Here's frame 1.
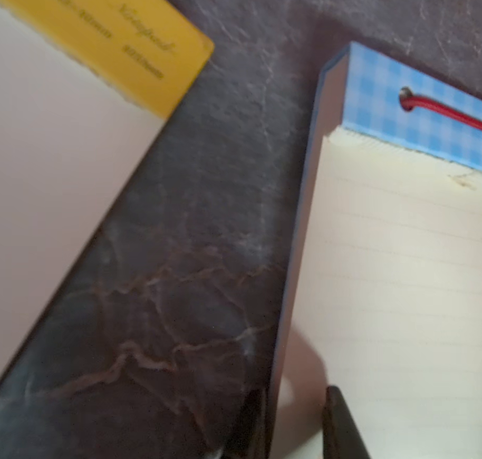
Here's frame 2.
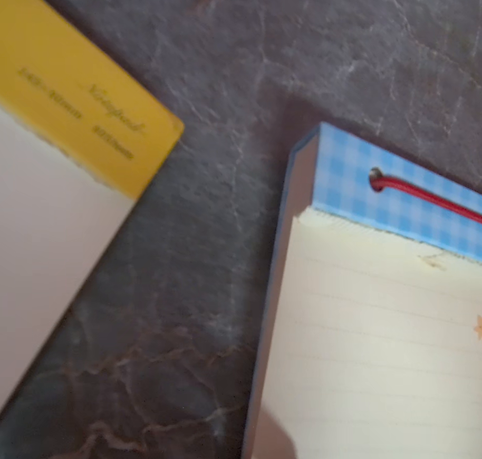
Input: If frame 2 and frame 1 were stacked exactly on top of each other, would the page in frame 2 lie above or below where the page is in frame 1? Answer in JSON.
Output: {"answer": "below"}
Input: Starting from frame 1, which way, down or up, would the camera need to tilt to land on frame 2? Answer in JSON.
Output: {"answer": "up"}
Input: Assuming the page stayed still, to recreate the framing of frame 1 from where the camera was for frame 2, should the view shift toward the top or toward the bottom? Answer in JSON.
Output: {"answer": "toward the bottom"}
